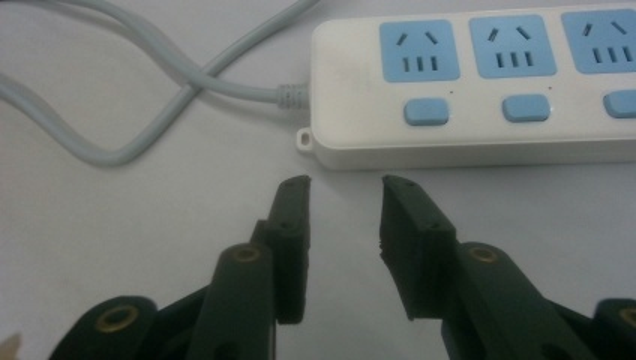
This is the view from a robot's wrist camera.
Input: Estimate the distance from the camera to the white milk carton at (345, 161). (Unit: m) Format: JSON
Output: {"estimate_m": null}
